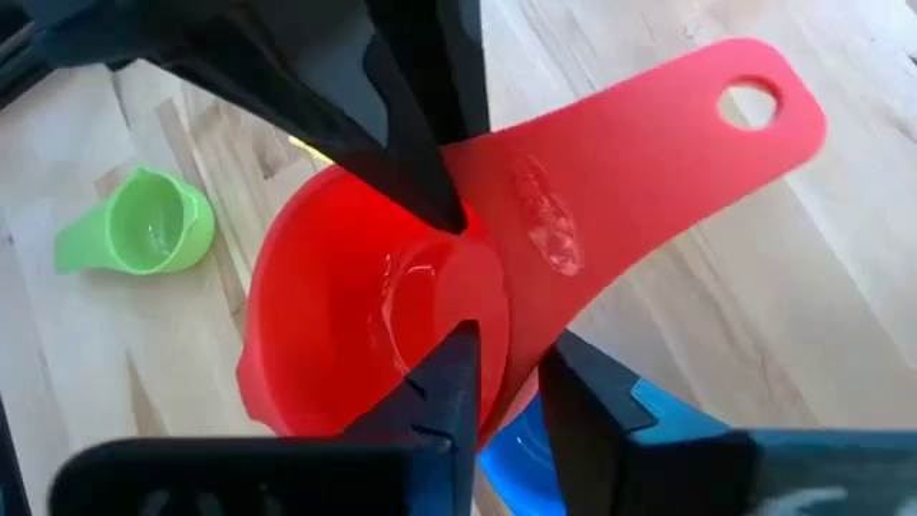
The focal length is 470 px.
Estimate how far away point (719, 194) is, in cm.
8.2
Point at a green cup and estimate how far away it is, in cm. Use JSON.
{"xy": [141, 235], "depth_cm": 31.1}
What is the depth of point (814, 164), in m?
0.230
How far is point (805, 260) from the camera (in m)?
0.228
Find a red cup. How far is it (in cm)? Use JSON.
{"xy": [370, 281], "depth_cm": 13.9}
